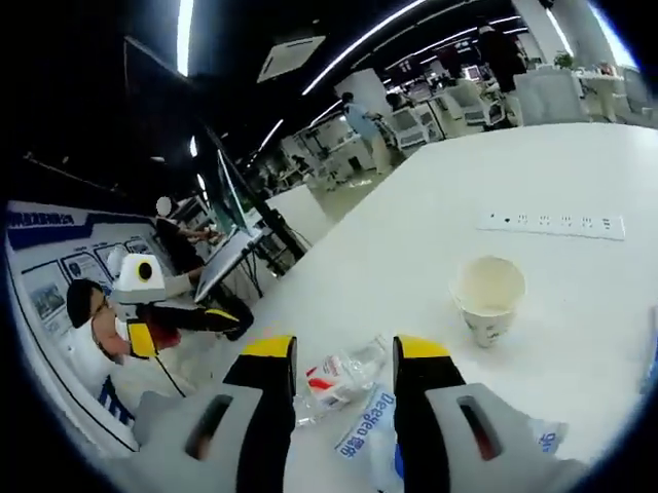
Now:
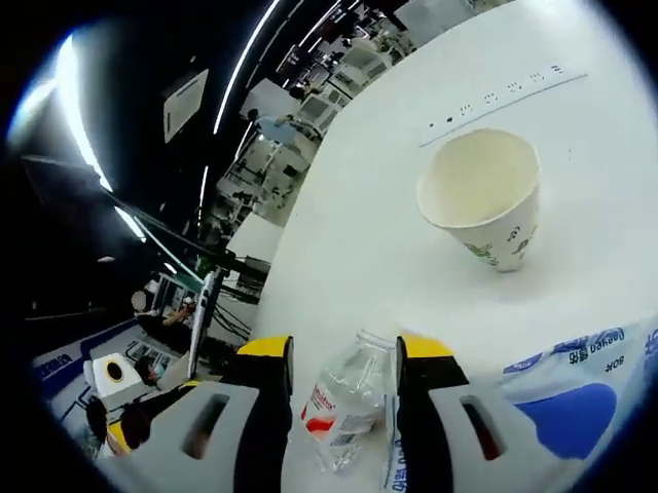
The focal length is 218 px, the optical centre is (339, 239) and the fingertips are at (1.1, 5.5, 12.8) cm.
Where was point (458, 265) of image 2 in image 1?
[454, 326]
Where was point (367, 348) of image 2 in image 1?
[373, 348]
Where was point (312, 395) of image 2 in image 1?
[324, 362]
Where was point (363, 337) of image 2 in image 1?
[378, 340]
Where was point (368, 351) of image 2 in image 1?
[373, 351]
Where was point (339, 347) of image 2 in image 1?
[345, 343]
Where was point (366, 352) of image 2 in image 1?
[371, 351]
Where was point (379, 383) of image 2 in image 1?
[374, 373]
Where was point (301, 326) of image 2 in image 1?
[314, 312]
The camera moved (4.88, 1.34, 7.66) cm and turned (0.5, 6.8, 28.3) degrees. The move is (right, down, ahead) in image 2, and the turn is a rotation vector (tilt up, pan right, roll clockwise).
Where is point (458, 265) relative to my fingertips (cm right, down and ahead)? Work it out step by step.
In image 1: (454, 326)
Lens distortion: too large to triangulate
Estimated depth ~ 15.9 cm
Right of the camera ~ 9.7 cm
Down from the camera ~ 2.1 cm
Offset = (right, down, depth) - fingertips = (9.7, 2.1, 15.9) - (1.1, 5.5, 12.8) = (8.6, -3.4, 3.1) cm
Would the fingertips close on that exact spot? no
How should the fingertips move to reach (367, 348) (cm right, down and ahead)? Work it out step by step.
In image 1: (373, 348)
Lens distortion: too large to triangulate
Estimated depth ~ 14.9 cm
Right of the camera ~ 2.1 cm
Down from the camera ~ 8.3 cm
Offset = (right, down, depth) - fingertips = (2.1, 8.3, 14.9) - (1.1, 5.5, 12.8) = (1.0, 2.8, 2.1) cm
Would the fingertips close on that exact spot? no
